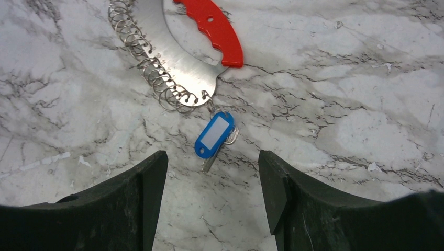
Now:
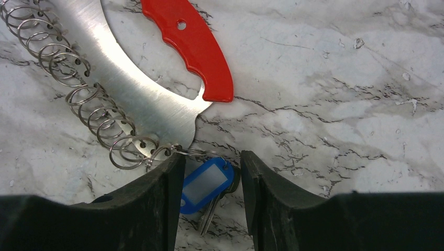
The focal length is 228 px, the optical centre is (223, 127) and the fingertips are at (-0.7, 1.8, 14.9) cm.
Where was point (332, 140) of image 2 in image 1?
[318, 95]
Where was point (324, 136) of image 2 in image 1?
[312, 91]
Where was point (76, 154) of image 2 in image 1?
[138, 103]
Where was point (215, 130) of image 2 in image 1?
[230, 87]
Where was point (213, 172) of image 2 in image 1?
[219, 122]
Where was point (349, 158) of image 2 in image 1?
[333, 108]
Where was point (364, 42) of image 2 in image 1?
[343, 23]
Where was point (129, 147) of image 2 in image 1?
[171, 98]
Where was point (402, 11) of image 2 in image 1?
[373, 0]
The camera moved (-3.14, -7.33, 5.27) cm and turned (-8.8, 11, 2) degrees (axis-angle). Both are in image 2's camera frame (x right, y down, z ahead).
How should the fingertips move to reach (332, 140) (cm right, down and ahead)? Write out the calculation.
Same point in image 1: (318, 95)
Lens distortion: small
With the camera's turn undone = (318, 95) rotated by (8.8, -11, -2) degrees = (270, 59)
Shift in y = 59 − 140 = -81 px
Pixels from centre = 59 − 127 = -68 px
Depth = (focal length × move down − pixels from centre × move ahead) ÷ shift = (228 × (-7.33) − (-68) × 5.27) ÷ (-81) = (-1671.24 − (-358.36)) ÷ (-81) = -1312.88 ÷ (-81) = 16.2 cm
Right of the camera = (x − centre x) × depth ÷ focal length = (332 − 223) × 16.2 ÷ 228 = 7.7 cm
Down from the camera = (y − centre y) × depth ÷ focal length = (140 − 127) × 16.2 ÷ 228 = 0.9 cm
Offset = (right, down, depth) − fingertips = (7.7, 0.9, 16.2) − (-0.7, 1.8, 14.9) = (8.4, -0.9, 1.3) cm
If I closed now, would that point be between the fingertips? no
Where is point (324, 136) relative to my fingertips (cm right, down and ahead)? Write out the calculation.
Same point in image 1: (312, 91)
Lens distortion: small
With the camera's turn undone = (312, 91) rotated by (8.8, -11, -2) degrees = (265, 55)
Shift in y = 55 − 136 = -81 px
Pixels from centre = 55 − 127 = -72 px
Depth = (focal length × move down − pixels from centre × move ahead) ÷ shift = (228 × (-7.33) − (-72) × 5.27) ÷ (-81) = (-1671.24 − (-379.44)) ÷ (-81) = -1291.8 ÷ (-81) = 15.9 cm
Right of the camera = (x − centre x) × depth ÷ focal length = (324 − 223) × 15.9 ÷ 228 = 7.0 cm
Down from the camera = (y − centre y) × depth ÷ focal length = (136 − 127) × 15.9 ÷ 228 = 0.6 cm
Offset = (right, down, depth) − fingertips = (7.0, 0.6, 15.9) − (-0.7, 1.8, 14.9) = (7.7, -1.2, 1.0) cm
If I closed now, would that point be between the fingertips? no
